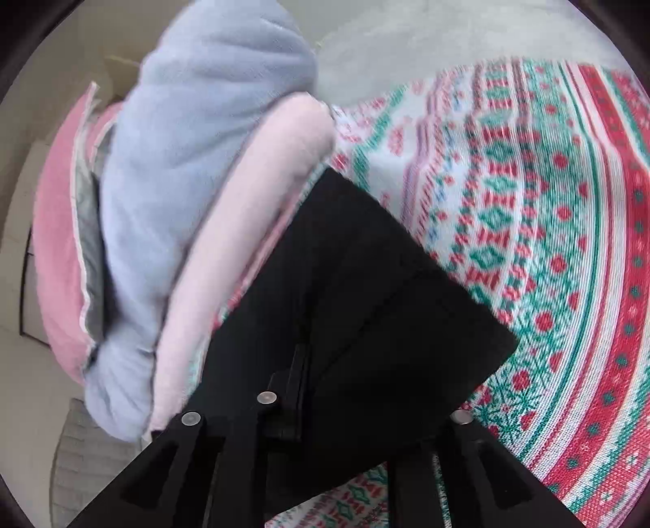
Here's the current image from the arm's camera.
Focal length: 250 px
**Say whether the spot at (279, 153) is located less than 9 centimetres from the camera that shot this. Return a boolean.**
False

**Say whether the spot at (128, 186) is located less than 30 centimetres from the camera that shot this. Return a boolean.**
True

**Say whether the spot at (465, 287) is located less than 14 centimetres from the camera that shot this. Return a boolean.**
True

**Say whether the spot at (274, 76) is located less than 30 centimetres from the camera that shot this. Return a boolean.**
True

**Say whether the spot at (416, 139) is located less than 21 centimetres from the camera that shot this. Return a boolean.**
True

**Say whether the spot at (165, 119) is located less than 30 centimetres from the camera that shot this. Return a boolean.**
True

